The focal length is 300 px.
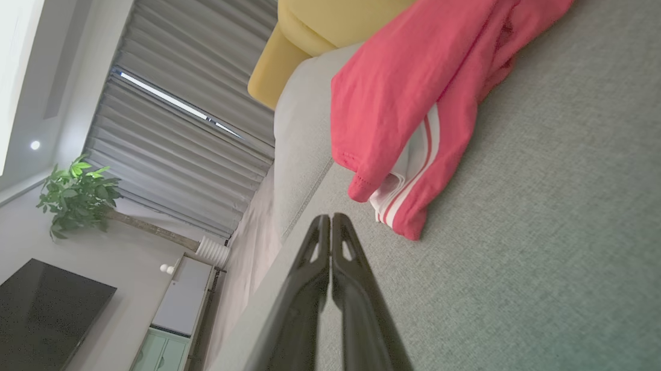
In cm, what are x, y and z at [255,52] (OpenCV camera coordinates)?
(-84.0, -149.0, 336.0)

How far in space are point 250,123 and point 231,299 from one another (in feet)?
6.989

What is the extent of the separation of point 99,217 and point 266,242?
2033mm

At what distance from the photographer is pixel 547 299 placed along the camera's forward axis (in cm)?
12.7

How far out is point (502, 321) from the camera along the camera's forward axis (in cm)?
13.7

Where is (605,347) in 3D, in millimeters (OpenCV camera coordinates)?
(103, 61, 104)

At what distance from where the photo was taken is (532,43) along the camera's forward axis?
0.651ft

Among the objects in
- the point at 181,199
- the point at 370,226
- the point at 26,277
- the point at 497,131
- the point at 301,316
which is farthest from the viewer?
the point at 181,199

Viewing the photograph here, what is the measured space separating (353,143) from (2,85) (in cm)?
353.1

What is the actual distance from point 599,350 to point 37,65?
382.9 cm

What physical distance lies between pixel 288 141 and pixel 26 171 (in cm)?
377.0

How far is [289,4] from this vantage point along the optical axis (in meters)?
1.305

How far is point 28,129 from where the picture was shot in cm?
281.0

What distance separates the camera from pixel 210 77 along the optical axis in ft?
11.092

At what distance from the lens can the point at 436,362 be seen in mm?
154

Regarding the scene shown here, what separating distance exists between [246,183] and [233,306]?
1.991 m

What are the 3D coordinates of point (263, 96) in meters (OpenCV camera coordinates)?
(-0.603, -0.799, 2.682)

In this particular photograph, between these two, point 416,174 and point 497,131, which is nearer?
point 497,131

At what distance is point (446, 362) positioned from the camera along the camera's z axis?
0.491 feet

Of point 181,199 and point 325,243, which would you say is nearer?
point 325,243

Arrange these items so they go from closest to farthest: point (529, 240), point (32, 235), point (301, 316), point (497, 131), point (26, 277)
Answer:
point (301, 316)
point (529, 240)
point (497, 131)
point (26, 277)
point (32, 235)

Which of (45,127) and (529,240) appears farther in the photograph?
(45,127)

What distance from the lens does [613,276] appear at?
0.112 m
